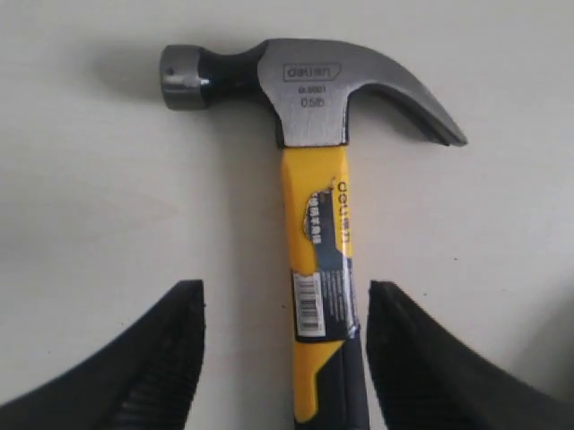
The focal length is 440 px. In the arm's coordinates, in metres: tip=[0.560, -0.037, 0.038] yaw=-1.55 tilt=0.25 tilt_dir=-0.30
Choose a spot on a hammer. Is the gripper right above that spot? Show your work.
Hammer: pixel (313, 178)
Where the gripper would land: (277, 256)
Error right in the picture ≈ 0.012 m
Error up in the picture ≈ 0.033 m
Picture right, in the arm's axes = (cos(yaw), sin(yaw)) = (cos(-1.55), sin(-1.55)) = (0.021, -1.000)
Picture up, in the arm's axes = (-sin(yaw), cos(yaw)) = (1.000, 0.021)
Move = error right × picture right + error up × picture up = 0.012 × (0.021, -1.000) + 0.033 × (1.000, 0.021) = (0.033, -0.011) m
New position = tip + move = (0.560, -0.037) + (0.033, -0.011) = (0.593, -0.048) m
Length of the move = √(0.033² + (-0.011)²) = 0.035 m
Lined up (within 0.02 m)? 0.035 ≥ 0.02, so no
